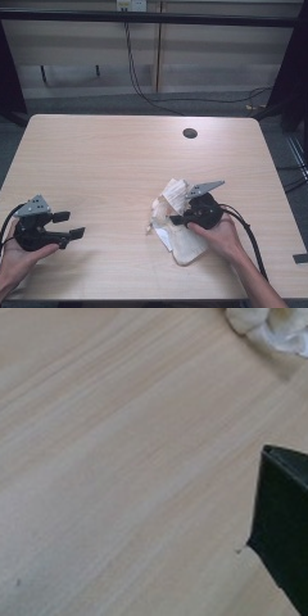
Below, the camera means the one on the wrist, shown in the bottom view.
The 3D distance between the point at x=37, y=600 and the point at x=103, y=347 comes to 127 mm.
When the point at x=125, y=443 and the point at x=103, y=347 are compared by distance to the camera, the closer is the point at x=125, y=443.
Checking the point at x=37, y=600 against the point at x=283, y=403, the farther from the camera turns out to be the point at x=283, y=403.
